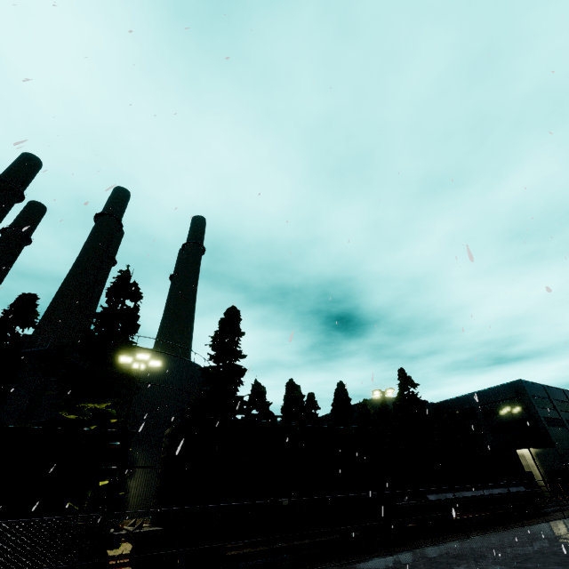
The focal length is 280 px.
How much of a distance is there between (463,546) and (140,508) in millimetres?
20706

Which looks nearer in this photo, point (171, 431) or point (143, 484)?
point (171, 431)

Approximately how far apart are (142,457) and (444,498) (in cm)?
2108

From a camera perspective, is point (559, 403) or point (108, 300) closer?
point (108, 300)

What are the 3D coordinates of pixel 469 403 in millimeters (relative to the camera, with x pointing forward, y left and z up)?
(52469, -34187, -21889)

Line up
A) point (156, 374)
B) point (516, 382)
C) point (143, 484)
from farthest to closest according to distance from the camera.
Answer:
point (516, 382)
point (156, 374)
point (143, 484)

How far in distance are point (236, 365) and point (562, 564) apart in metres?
21.9

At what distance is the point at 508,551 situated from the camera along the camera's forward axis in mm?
10820

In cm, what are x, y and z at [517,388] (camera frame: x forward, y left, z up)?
(4669, -3830, -1700)

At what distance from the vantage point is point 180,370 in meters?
27.8

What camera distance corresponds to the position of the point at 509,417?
4678 centimetres

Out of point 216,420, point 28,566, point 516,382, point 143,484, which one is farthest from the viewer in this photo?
point 516,382

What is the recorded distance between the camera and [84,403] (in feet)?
60.8

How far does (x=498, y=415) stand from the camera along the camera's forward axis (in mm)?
48219

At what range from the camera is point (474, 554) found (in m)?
10.7

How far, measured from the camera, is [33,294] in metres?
27.3

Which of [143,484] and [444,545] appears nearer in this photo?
[444,545]

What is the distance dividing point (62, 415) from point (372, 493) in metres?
18.1

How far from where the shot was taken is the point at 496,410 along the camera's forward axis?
48.7 meters

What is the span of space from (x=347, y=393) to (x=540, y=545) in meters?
32.7

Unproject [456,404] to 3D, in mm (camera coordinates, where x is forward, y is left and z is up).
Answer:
(54438, -32918, -22881)

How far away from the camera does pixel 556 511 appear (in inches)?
808

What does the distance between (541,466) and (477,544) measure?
123 feet
